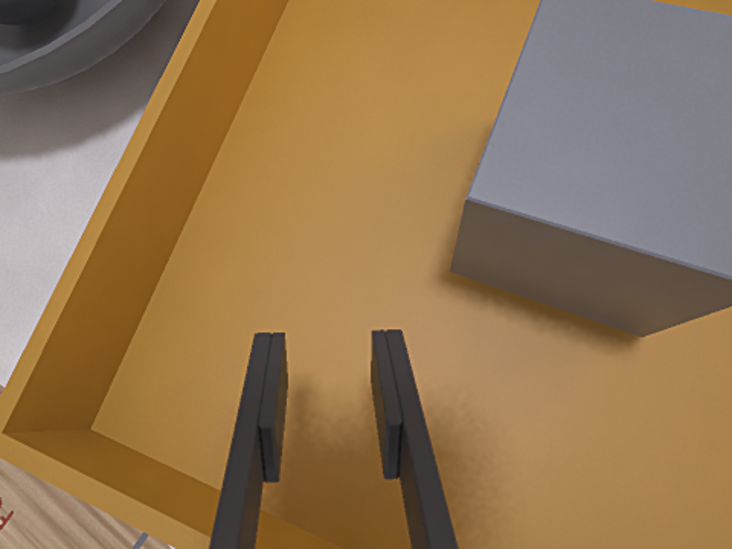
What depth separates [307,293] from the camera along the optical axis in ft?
0.521

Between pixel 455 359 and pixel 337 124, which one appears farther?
pixel 337 124

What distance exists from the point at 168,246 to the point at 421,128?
0.304ft

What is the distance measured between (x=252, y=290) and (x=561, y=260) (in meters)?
0.093

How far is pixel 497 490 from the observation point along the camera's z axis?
0.456ft

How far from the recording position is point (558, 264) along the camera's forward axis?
11.8cm

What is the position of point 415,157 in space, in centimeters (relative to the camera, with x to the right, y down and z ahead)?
(1.6, -3.8, 16.7)

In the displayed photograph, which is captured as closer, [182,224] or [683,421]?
[683,421]

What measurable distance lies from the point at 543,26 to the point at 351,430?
0.371 feet

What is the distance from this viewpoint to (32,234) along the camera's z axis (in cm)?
17.8

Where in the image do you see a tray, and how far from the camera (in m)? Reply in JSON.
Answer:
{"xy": [354, 234], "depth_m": 0.162}

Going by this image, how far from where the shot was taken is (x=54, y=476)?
116 millimetres

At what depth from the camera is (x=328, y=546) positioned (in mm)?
135

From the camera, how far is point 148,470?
0.137 metres

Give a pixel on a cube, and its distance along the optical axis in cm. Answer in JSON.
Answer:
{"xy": [642, 162], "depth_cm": 10.1}

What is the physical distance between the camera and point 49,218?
179mm

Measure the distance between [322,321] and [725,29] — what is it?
0.118 metres

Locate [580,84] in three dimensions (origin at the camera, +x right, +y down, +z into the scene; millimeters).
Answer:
(44, -39, 107)
